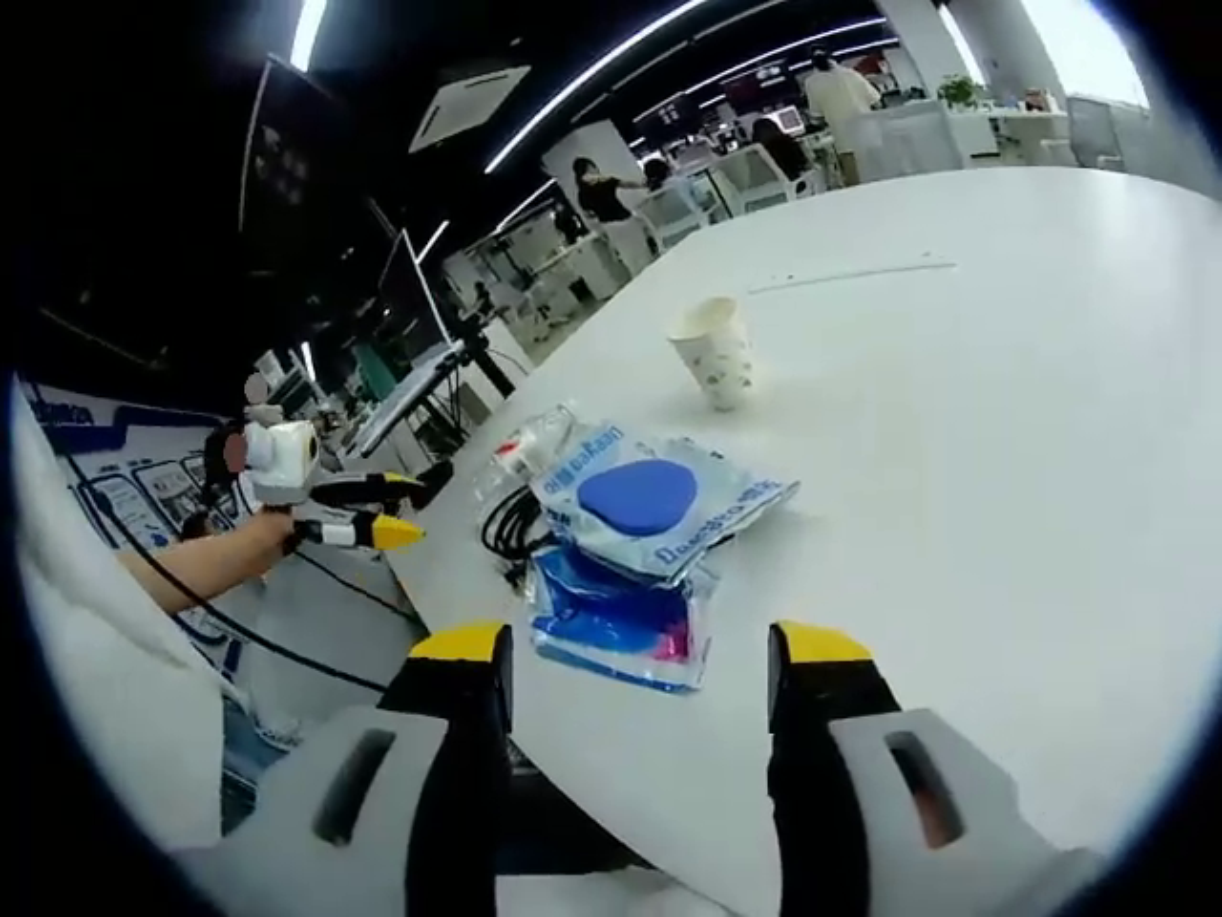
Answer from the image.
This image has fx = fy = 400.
**Question:** In the real world, how wide is the paper cup near (x=711, y=342)?
a: 29 mm b: 56 mm c: 108 mm d: 210 mm
**Answer:** b

**Question:** Estimate depth: the paper cup near (x=711, y=342).
a: 652 mm b: 302 mm c: 65 mm d: 140 mm
**Answer:** b

